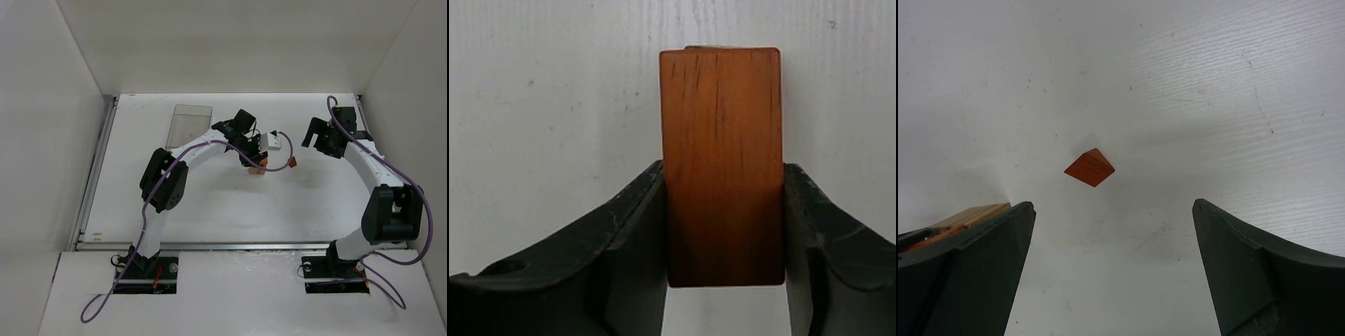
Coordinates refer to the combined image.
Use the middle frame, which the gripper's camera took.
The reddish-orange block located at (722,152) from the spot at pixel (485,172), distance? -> About 14.9 cm, straight-line.
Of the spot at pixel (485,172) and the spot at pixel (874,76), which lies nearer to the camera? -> The spot at pixel (874,76), by the look of it.
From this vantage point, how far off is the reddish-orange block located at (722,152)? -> The camera is 12.4 cm from the reddish-orange block located at (722,152).
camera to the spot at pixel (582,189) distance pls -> Its depth is about 23.1 cm.
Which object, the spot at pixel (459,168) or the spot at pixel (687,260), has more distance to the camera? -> The spot at pixel (459,168) sits farther back.
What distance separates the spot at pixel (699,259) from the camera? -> That's 13.0 cm.
